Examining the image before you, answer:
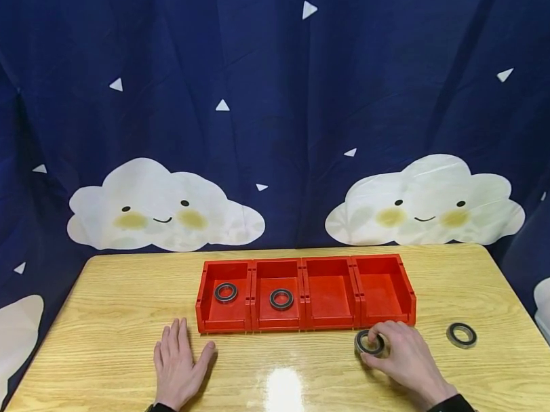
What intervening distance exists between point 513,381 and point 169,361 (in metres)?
0.61

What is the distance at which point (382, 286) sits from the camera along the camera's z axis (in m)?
0.72

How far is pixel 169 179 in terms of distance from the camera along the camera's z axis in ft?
2.22

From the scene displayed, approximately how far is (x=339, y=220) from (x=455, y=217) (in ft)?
0.86

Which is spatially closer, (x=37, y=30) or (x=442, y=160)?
(x=37, y=30)

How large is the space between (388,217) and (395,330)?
29.8 cm

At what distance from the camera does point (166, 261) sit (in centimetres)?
81.2

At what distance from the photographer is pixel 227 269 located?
0.71 meters

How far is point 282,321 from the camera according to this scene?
0.67 m

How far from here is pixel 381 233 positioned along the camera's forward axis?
780 millimetres

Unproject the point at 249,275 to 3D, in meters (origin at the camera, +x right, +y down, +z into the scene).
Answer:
(-0.053, 0.162, 0.677)

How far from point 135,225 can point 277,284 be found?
36.4 cm

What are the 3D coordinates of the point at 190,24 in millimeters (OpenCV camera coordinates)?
(-122, -292, 476)

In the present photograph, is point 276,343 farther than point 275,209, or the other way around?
point 275,209

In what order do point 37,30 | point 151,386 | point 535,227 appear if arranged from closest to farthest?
1. point 37,30
2. point 151,386
3. point 535,227

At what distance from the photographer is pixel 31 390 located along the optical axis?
1.953ft

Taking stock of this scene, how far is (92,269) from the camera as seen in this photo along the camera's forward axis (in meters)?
0.80

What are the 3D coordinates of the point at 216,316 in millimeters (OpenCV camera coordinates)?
(-125, 263, 690)

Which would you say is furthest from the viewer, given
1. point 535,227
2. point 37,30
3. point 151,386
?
point 535,227

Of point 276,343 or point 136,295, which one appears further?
point 136,295

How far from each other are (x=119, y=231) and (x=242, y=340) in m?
0.41

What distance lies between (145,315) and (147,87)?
19.93 inches

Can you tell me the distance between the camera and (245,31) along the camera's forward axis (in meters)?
0.47
